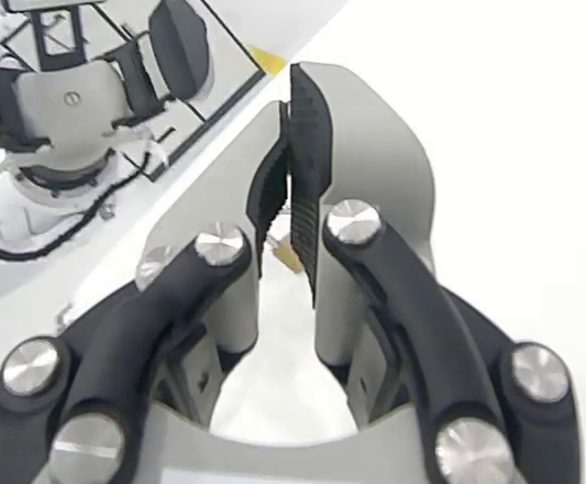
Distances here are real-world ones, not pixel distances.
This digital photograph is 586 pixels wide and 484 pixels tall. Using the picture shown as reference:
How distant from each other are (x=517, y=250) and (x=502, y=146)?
0.09 meters

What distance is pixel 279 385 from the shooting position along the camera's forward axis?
0.41m

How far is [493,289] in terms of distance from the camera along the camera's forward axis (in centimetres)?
33.3

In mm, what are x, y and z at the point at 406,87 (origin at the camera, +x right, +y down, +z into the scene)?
(114, -146, 486)

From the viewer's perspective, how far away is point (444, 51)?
47.7 centimetres

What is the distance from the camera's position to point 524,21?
42.8 cm

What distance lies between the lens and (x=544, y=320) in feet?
1.00

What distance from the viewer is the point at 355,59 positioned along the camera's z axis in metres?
0.57

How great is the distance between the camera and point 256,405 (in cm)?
40.9

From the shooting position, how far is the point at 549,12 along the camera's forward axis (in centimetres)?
41.5

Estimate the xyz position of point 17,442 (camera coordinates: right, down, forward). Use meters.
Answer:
(-0.032, 0.024, 0.068)

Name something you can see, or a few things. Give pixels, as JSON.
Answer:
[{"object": "lock", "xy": [283, 259]}]
